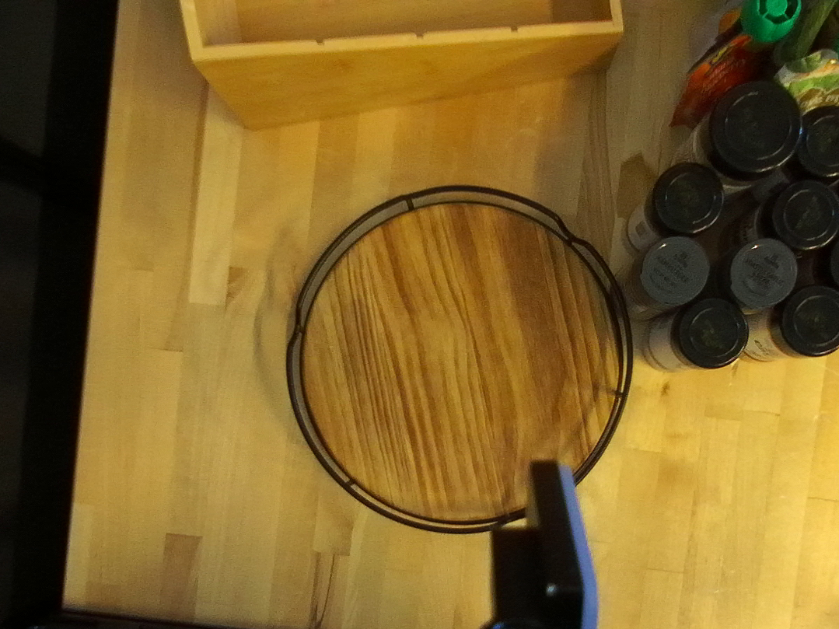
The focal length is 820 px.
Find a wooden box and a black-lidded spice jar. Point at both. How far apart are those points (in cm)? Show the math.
Wooden box: pixel (305, 59), depth ≈ 49.3 cm
Black-lidded spice jar: pixel (678, 211), depth ≈ 49.7 cm
Gap across the image ≈ 24.4 cm
Depth gap = 49.7 − 49.3 = 0.4 cm
Straight-line distance = √(gap across the image² + depth gap²) = √(24.4² + 0.4²) = 24.4 cm
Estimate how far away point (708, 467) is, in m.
0.612
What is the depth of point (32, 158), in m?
0.768
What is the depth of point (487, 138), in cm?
60.3
